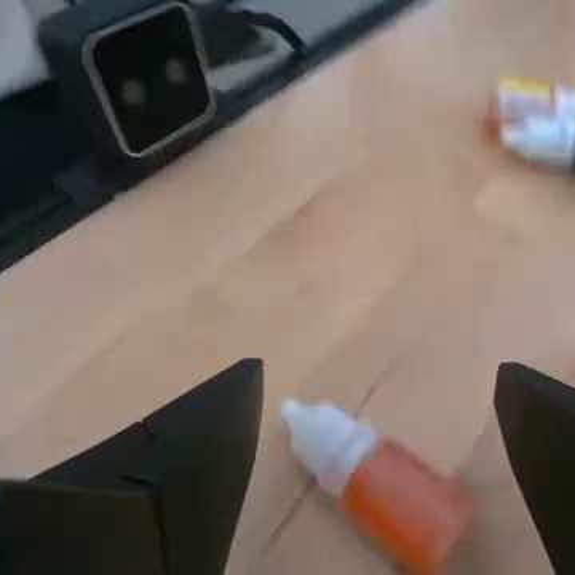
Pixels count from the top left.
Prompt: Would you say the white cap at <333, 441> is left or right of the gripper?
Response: left

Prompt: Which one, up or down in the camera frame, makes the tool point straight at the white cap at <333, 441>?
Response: down

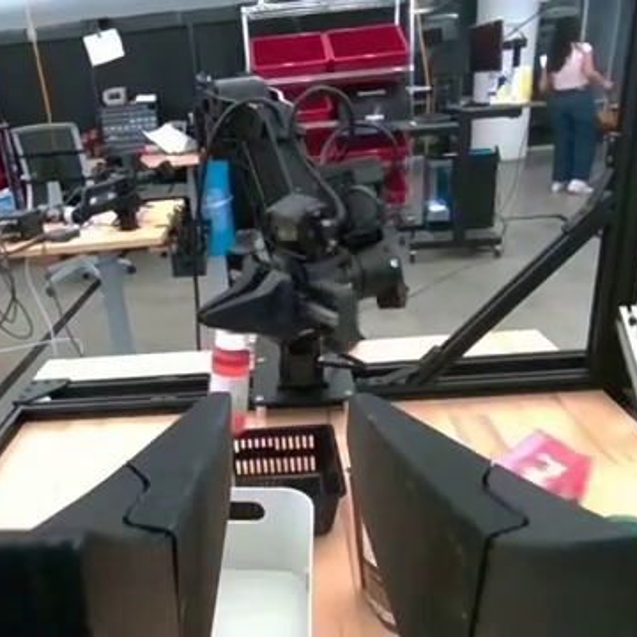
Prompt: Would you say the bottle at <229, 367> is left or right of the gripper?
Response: left

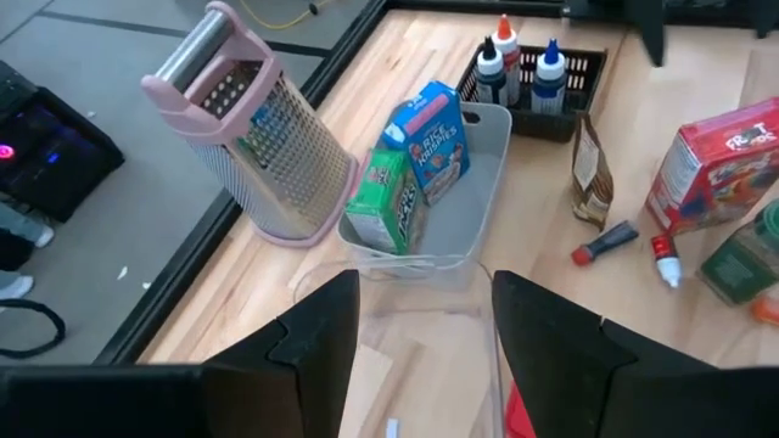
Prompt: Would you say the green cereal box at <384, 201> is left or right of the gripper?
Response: left

